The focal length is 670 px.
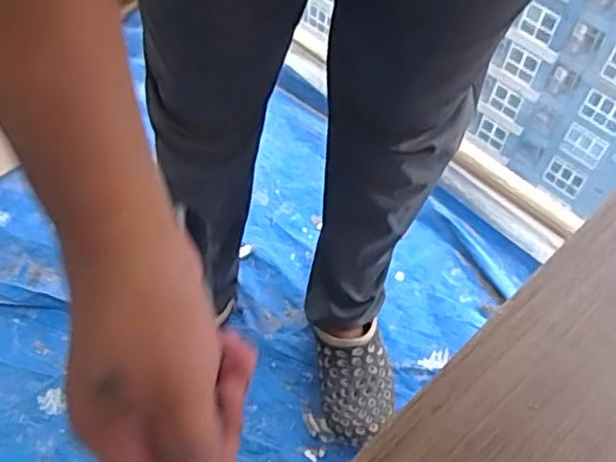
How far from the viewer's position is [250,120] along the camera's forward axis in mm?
728

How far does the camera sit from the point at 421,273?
3.467 ft

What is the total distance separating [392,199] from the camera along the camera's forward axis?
0.784 m

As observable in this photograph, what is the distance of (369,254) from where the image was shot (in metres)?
0.836

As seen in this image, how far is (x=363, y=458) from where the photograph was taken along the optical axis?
267mm

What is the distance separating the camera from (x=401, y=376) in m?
0.956

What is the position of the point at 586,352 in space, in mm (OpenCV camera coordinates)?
(120, 55, 300)

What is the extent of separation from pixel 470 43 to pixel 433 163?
166 millimetres

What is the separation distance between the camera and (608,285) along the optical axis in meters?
0.319

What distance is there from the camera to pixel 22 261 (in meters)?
1.015

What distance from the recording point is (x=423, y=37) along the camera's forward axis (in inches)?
23.88

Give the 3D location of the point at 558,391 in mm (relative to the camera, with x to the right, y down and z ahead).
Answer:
(105, 70, 287)

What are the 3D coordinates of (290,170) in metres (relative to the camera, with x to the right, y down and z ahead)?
(-0.033, -0.093, 1.146)
